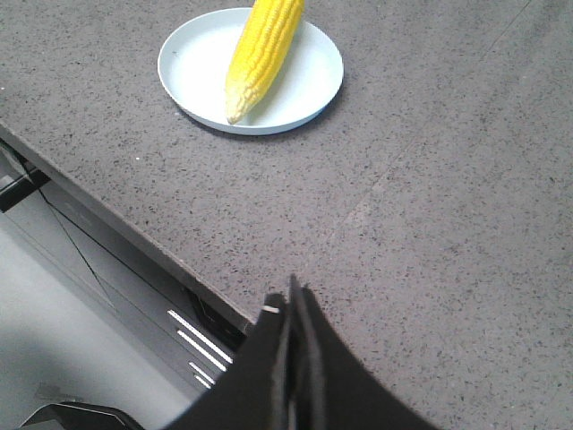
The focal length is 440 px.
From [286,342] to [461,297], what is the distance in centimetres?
28.2

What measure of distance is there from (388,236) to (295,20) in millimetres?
243

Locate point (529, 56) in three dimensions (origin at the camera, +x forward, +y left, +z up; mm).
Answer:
(516, -285, 171)

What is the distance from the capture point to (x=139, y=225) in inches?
13.80

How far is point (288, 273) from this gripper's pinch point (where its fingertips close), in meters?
0.22

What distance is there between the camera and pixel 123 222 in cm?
35.7

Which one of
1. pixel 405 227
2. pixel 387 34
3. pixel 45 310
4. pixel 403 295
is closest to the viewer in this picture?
pixel 403 295

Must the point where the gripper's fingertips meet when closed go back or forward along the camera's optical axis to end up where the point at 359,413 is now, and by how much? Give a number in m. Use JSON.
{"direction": "back", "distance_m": 0.053}

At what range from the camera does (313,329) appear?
0.299 feet

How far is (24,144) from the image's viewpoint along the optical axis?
392 mm

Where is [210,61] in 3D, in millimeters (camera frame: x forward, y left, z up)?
(468, 77, 151)

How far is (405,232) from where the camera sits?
0.36 m

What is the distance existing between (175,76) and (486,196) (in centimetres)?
31.7

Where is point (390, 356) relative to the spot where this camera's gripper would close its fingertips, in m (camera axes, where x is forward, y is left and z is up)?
(0.188, -0.071, -0.072)

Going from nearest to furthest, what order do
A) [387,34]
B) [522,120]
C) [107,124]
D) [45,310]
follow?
1. [107,124]
2. [522,120]
3. [387,34]
4. [45,310]

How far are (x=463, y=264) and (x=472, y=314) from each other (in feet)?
0.13

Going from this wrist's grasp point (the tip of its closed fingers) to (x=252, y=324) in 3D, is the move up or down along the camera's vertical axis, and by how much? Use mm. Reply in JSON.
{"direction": "down", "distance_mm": 54}

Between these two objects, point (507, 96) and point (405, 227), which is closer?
point (405, 227)

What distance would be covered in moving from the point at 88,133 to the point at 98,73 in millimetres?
83

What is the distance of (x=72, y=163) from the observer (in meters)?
0.38

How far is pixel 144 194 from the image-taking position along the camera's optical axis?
36.7cm

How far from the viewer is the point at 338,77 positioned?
0.44 meters

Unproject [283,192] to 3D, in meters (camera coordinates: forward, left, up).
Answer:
(0.379, 0.000, 0.011)

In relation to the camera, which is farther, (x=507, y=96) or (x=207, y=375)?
(x=207, y=375)

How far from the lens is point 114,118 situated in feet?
1.36
